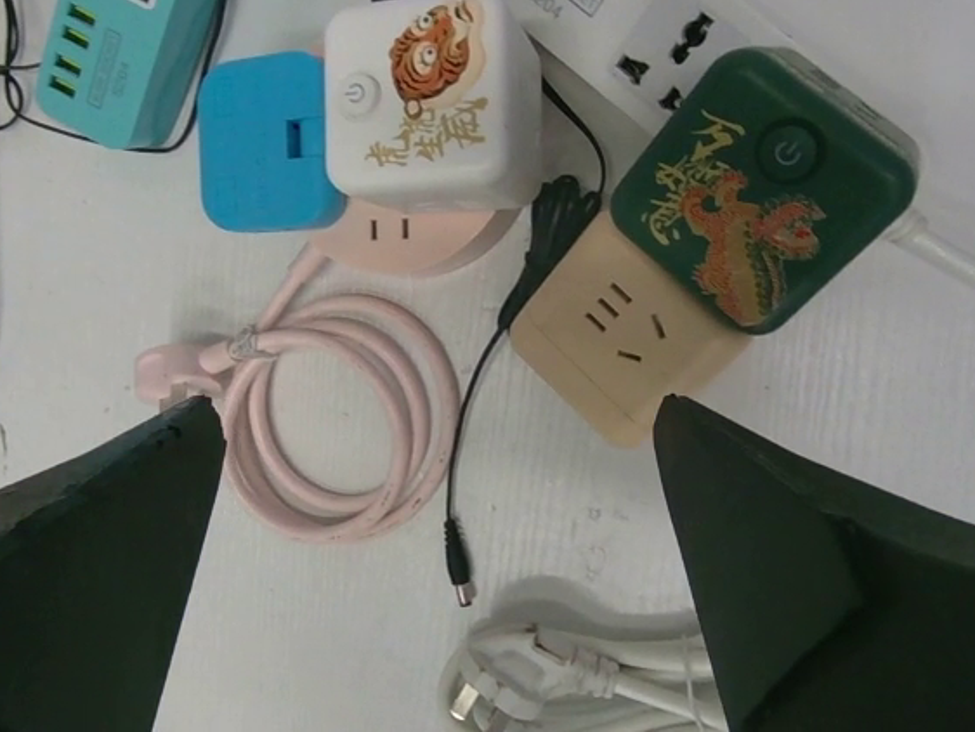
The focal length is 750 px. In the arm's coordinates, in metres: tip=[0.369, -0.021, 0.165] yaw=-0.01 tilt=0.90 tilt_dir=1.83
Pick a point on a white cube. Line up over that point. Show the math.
White cube: at (432, 71)
Where the gripper would land: (538, 370)
Offset right in the picture ~ -0.023 m
Offset up in the picture ~ 0.087 m
Picture right, in the arm's axes = (cos(yaw), sin(yaw)) = (cos(-0.01), sin(-0.01)) = (1.000, -0.010)
Picture up, in the arm's axes = (-sin(yaw), cos(yaw)) = (0.010, 1.000)
Move = offset right * picture right + offset up * picture up = -0.023 * (1.000, -0.010) + 0.087 * (0.010, 1.000) = (-0.022, 0.087) m
Target = tip + move = (0.369, -0.021) + (-0.022, 0.087) = (0.347, 0.066) m
Distance to move = sqrt((-0.022)**2 + 0.087**2) = 0.090 m
Already lined up (within 0.02 m)? 0.090 >= 0.02, so no
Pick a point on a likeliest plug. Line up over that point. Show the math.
Likeliest plug: at (269, 193)
Where the gripper would land: (538, 370)
Offset right in the picture ~ -0.104 m
Offset up in the picture ~ 0.063 m
Picture right, in the arm's axes = (cos(yaw), sin(yaw)) = (cos(-0.01), sin(-0.01)) = (1.000, -0.010)
Picture up, in the arm's axes = (-sin(yaw), cos(yaw)) = (0.010, 1.000)
Move = offset right * picture right + offset up * picture up = -0.104 * (1.000, -0.010) + 0.063 * (0.010, 1.000) = (-0.103, 0.064) m
Target = tip + move = (0.369, -0.021) + (-0.103, 0.064) = (0.266, 0.043) m
Distance to move = sqrt((-0.103)**2 + 0.064**2) = 0.121 m
Already lined up (within 0.02 m)? 0.121 >= 0.02, so no
